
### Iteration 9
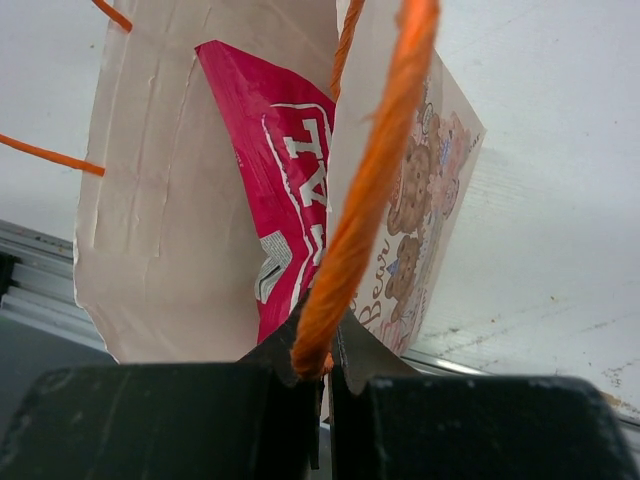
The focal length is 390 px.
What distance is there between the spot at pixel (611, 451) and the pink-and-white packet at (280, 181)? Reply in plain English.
Just about 17.5 cm.
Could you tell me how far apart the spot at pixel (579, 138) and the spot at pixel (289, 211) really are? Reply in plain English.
They're about 32.9 cm apart.
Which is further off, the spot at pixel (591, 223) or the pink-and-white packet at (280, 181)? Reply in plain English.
The spot at pixel (591, 223) lies farther out.
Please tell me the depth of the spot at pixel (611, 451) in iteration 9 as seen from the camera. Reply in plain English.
It's roughly 2.9 cm from the lens.

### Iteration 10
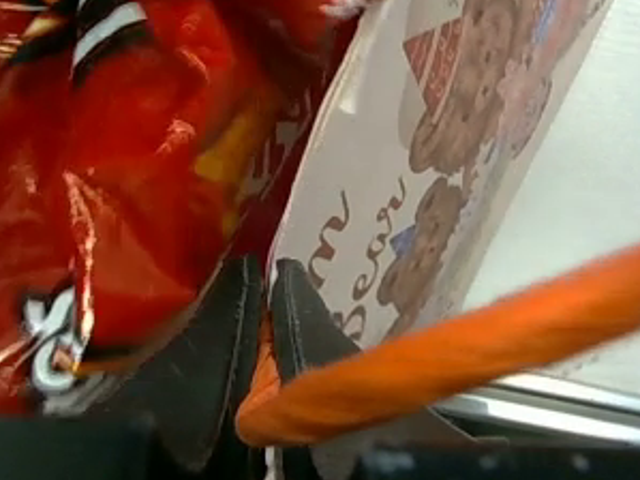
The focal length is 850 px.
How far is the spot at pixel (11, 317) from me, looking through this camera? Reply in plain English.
Roughly 13.9 cm from the viewpoint.
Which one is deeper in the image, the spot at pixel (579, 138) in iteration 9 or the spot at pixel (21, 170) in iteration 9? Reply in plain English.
I'd go with the spot at pixel (21, 170) in iteration 9.
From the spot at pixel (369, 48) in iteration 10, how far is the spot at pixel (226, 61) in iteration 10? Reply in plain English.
Just about 2.5 cm.
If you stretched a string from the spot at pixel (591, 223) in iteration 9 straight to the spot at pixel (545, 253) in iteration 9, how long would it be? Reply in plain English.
About 5.0 cm apart.
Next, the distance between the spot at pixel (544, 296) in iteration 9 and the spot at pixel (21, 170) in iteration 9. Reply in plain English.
It's about 62.9 cm.
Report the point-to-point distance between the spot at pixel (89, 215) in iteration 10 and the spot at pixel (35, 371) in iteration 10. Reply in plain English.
That's roughly 2.7 cm.
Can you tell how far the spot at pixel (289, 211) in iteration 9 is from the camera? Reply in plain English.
Roughly 19.5 cm.
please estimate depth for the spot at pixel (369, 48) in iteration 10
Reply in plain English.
14.3 cm.
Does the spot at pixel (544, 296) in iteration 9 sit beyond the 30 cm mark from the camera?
Yes
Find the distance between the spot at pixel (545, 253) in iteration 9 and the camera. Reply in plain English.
The depth is 37.9 cm.
